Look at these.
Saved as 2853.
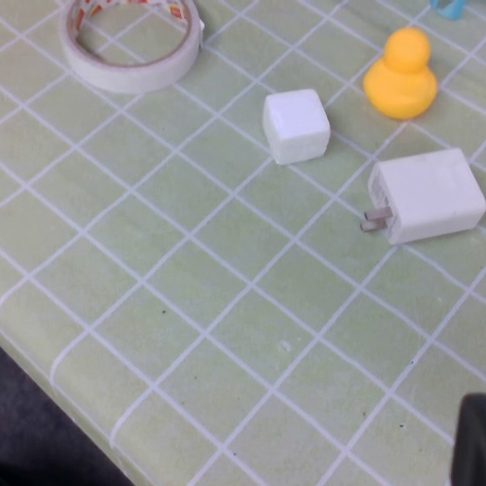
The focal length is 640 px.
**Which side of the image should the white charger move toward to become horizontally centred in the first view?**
Left.

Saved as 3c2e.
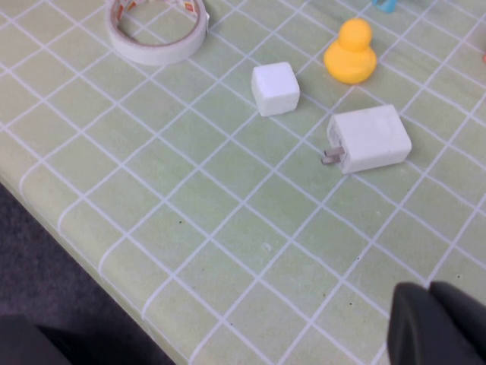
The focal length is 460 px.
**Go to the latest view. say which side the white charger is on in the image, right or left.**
Right.

